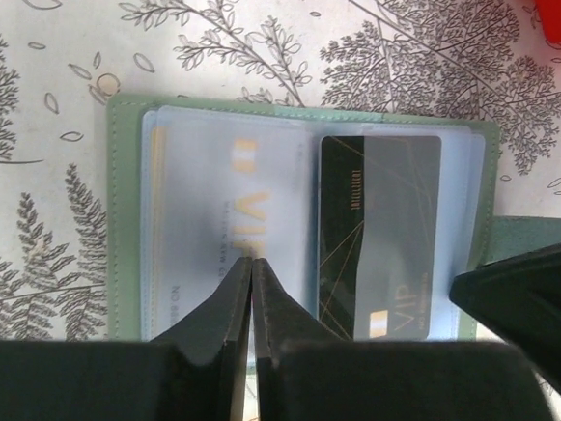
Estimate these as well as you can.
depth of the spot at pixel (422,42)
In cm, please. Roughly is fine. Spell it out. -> Seventeen centimetres
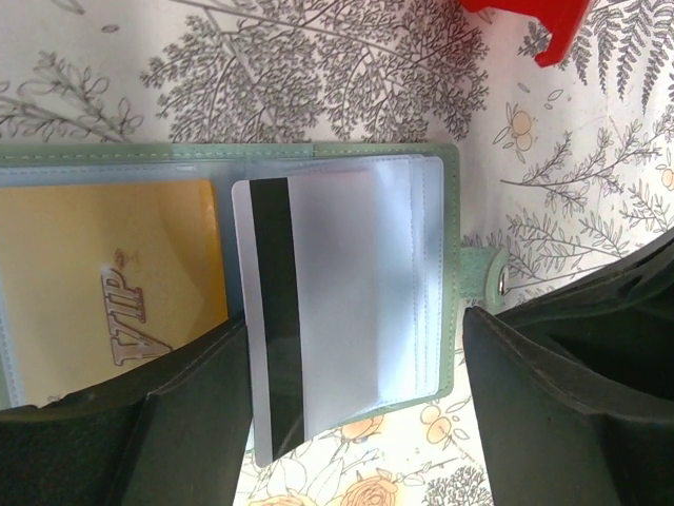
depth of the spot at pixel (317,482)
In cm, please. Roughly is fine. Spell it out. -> Eighteen centimetres
